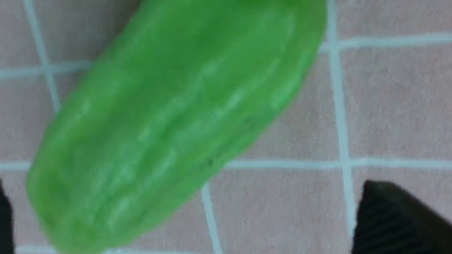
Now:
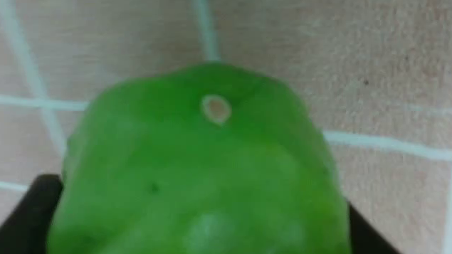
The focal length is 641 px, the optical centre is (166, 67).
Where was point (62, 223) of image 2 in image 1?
on the gripper
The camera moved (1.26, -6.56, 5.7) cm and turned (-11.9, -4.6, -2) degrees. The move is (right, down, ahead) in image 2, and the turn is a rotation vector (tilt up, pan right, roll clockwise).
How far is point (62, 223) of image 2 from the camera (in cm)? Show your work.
Match in image 1: it moves with the camera, so can't triangulate
Estimated depth ≈ 8.6 cm
